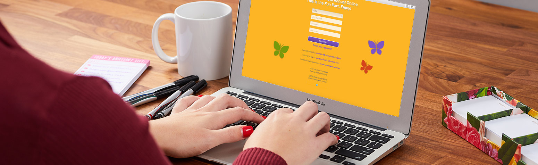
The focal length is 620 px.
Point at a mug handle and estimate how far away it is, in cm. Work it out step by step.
Position in the image: (156, 39)
Edges: (160, 16), (163, 60)
Apparent size = sqrt((163 - 160)^2 + (60 - 16)^2) = 44 px
Physical size: about 6.3 cm
Depth = focal length * physical size / apparent size = 620 * 6.3 / 44 = 88.8 cm
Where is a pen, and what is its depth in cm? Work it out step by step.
Position in the image: (163, 87)
Edges: (123, 99), (197, 76)
Apparent size = sqrt((197 - 123)^2 + (99 - 76)^2) = 77 px
Physical size: about 10.5 cm
Depth = focal length * physical size / apparent size = 620 * 10.5 / 77 = 84.5 cm
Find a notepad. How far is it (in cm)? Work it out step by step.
Position in the image: (114, 71)
Edges: (78, 68), (143, 72)
Apparent size = sqrt((143 - 78)^2 + (72 - 68)^2) = 65 px
Physical size: about 9.1 cm
Depth = focal length * physical size / apparent size = 620 * 9.1 / 65 = 86.8 cm
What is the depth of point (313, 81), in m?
0.769
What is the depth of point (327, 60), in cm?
75.6
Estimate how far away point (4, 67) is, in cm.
45.0
